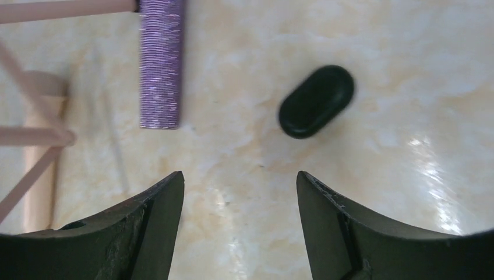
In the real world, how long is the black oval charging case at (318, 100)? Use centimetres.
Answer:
I'd put the black oval charging case at (318, 100) at 6.7 cm.
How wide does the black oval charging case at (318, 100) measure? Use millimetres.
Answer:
About 36 mm.
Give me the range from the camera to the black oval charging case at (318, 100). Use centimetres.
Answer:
19.3 cm or so.
